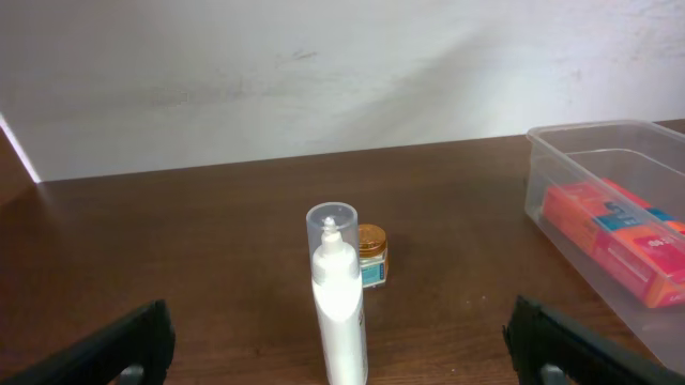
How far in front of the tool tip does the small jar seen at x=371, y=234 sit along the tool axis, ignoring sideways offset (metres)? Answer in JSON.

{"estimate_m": 0.198}

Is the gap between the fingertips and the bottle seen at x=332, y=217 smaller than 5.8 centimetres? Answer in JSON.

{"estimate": false}

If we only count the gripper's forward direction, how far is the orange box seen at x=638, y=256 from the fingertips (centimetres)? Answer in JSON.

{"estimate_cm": 13.7}

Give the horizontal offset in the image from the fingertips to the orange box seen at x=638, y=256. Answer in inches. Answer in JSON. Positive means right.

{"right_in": 8.6}

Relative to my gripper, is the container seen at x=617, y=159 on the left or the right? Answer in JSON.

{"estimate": "right"}

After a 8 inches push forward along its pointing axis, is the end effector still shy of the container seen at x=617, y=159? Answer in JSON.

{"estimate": true}

